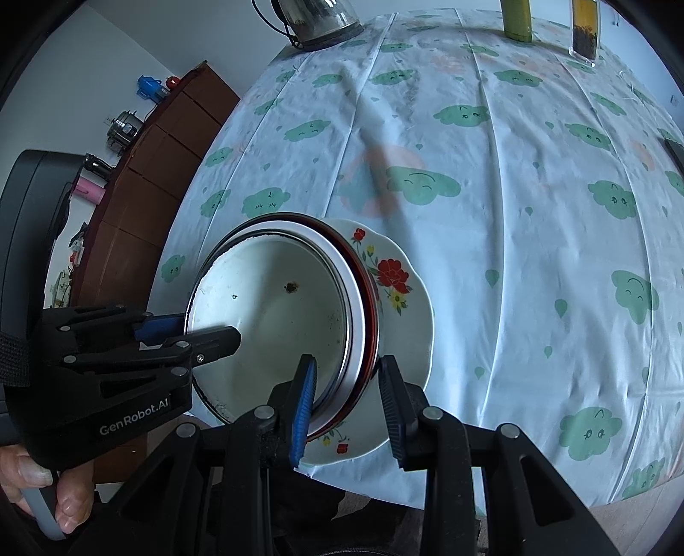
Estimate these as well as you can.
Find the depth of the flowered plate located at <406, 299>.
[A] 30.4 centimetres [B] 7.7 centimetres [C] 15.3 centimetres
[C] 15.3 centimetres
Can you tell how far the bowls located at <273, 308> is from the camera?
[A] 17.5 centimetres [B] 8.4 centimetres [C] 4.1 centimetres [D] 36.2 centimetres
[A] 17.5 centimetres
How far is the point at <522, 212> from me, looking through this camera?
[A] 17.7 centimetres [B] 8.8 centimetres
[A] 17.7 centimetres
What is the distance between the camera and the point at <441, 116>?
[A] 96.3 centimetres [B] 11.3 centimetres [C] 23.0 centimetres [D] 47.1 centimetres
[C] 23.0 centimetres
